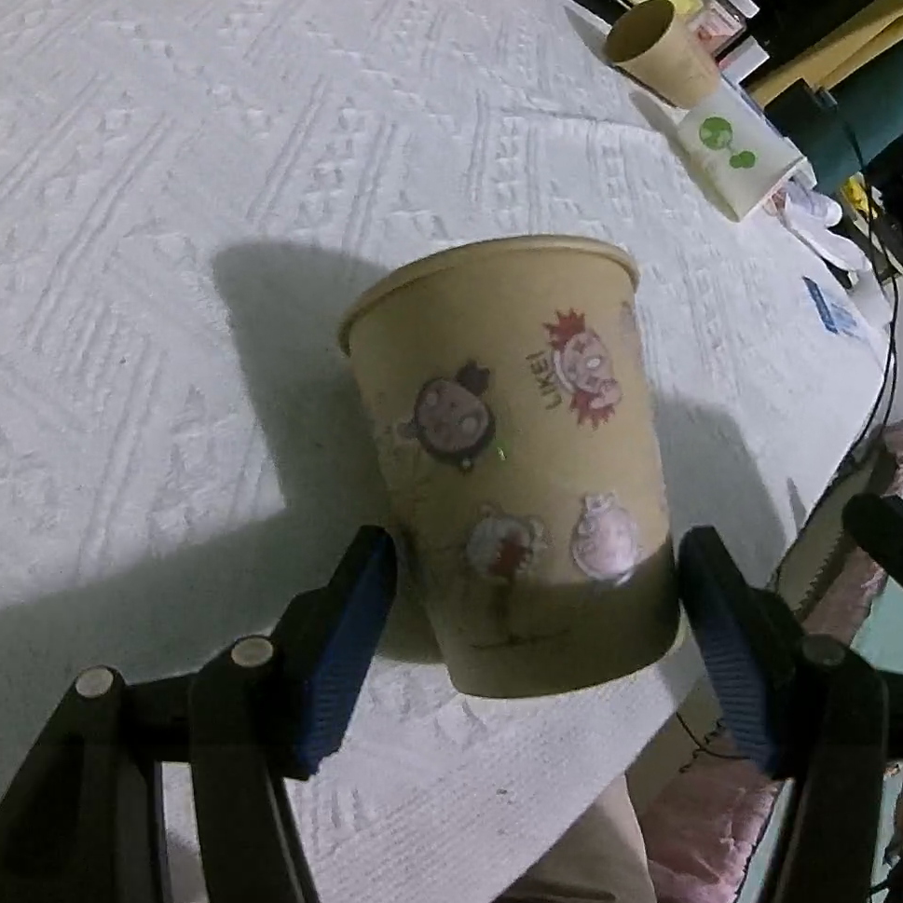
**Facing the camera, which way do I nudge the plain cup seen at 651,46 so it gets nearer the cartoon-printed brown cup seen at 496,357, my right or left?
Options: left | right**
right

**If the plain cup seen at 651,46 were moved slightly rightward in the frame, would it get farther from the cartoon-printed brown cup seen at 496,357 in the image?
Options: no | yes**
yes

**Suppose the image is a map with north at the top. Is the plain cup seen at 651,46 north of the cartoon-printed brown cup seen at 496,357?
Options: yes | no**
yes

